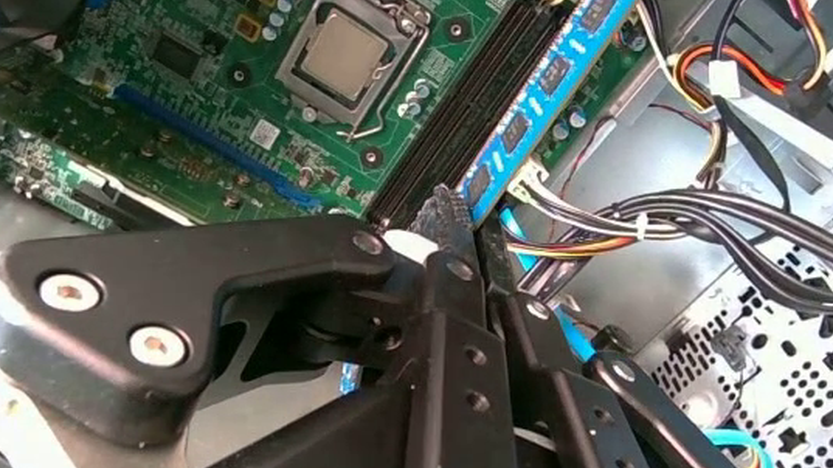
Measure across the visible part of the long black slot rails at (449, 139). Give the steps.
Actual size ≈ 12.7 cm
Edge pixels: (393, 221), (546, 3)
Size in the image = sqrt((546 - 393)^2 + (221 - 3)^2) = 266 px
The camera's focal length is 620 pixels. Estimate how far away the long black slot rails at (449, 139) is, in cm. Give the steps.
Distance = focal length * actual size / size in the image = 620 * 12.7 / 266 = 29.6 cm
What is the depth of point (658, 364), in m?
0.394
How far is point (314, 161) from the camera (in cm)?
31.6
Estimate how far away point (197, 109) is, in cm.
30.2
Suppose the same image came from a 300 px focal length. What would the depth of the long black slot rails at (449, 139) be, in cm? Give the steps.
Distance = focal length * actual size / size in the image = 300 * 12.7 / 266 = 14.3 cm
